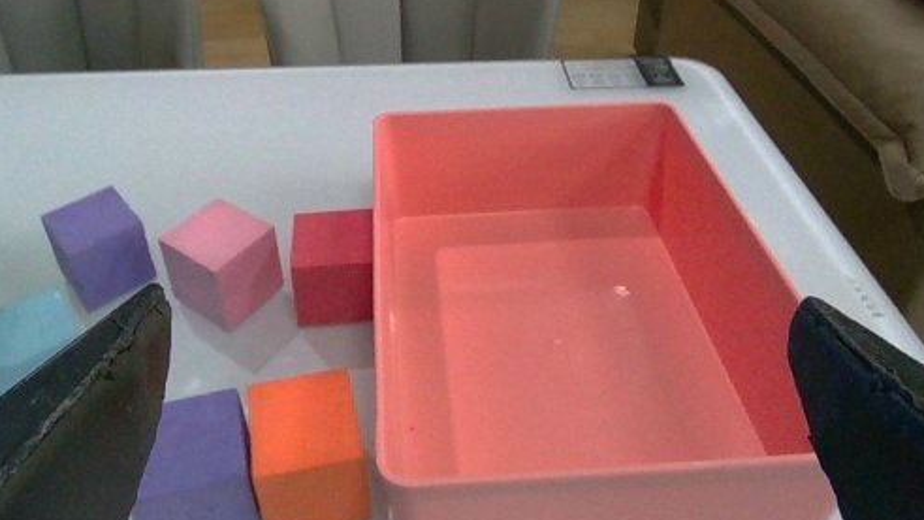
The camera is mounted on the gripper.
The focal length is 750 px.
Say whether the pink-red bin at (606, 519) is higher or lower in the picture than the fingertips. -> The pink-red bin at (606, 519) is lower in the picture.
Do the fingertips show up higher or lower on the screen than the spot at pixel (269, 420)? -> The fingertips are higher in the picture.
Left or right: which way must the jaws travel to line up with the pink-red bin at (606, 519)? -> I'm going with right.
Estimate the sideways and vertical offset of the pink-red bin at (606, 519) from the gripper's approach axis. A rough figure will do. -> Move the gripper 3 inches right and 11 inches down.
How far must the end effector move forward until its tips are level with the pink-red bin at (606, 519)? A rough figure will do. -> Looks like 6 inches.
